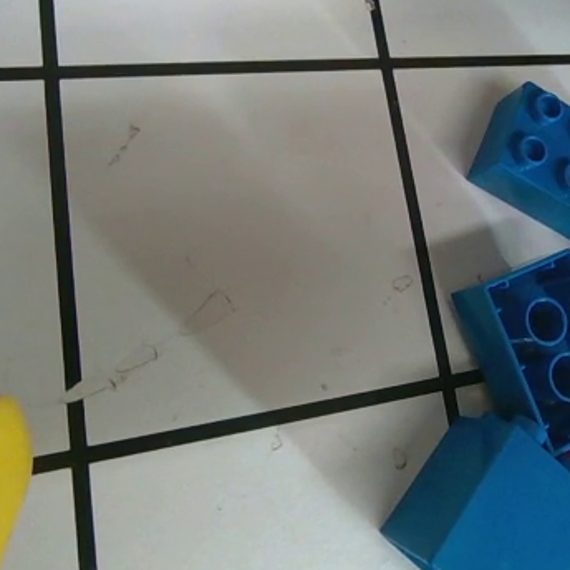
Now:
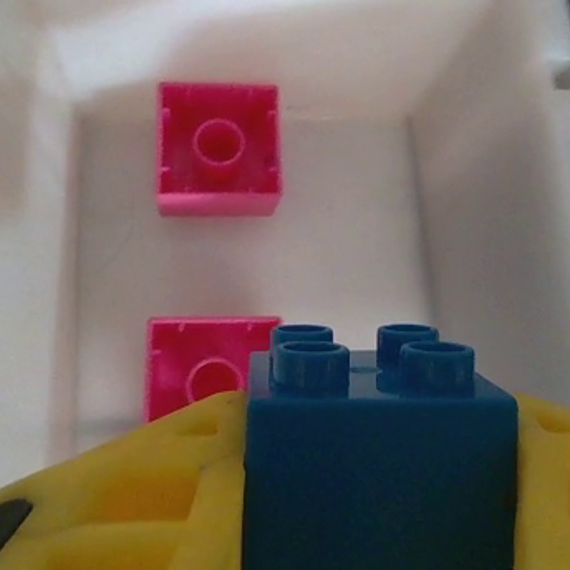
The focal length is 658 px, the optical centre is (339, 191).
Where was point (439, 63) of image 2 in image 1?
out of view
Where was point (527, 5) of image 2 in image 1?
out of view
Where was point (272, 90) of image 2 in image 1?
out of view
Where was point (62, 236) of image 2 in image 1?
out of view
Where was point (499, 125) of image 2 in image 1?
out of view
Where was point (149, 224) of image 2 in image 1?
out of view
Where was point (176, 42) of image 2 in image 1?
out of view
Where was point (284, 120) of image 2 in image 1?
out of view
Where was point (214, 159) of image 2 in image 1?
out of view
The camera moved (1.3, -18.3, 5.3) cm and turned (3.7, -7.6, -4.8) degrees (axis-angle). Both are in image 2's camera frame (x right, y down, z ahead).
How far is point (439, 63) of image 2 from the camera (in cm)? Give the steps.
In image 1: out of view, so can't triangulate
Estimated depth: about 17.1 cm
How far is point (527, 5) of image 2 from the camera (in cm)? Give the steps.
In image 1: out of view, so can't triangulate
Estimated depth: about 13.7 cm
